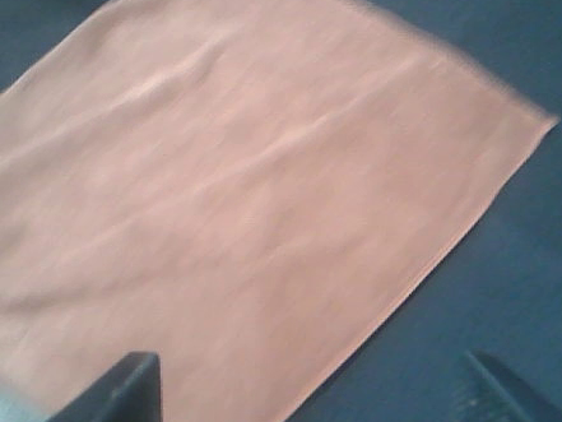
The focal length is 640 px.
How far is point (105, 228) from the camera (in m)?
0.37
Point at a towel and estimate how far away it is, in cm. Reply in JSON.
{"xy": [218, 191], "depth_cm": 38.1}
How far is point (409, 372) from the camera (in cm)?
34.5
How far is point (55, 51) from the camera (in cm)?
41.9
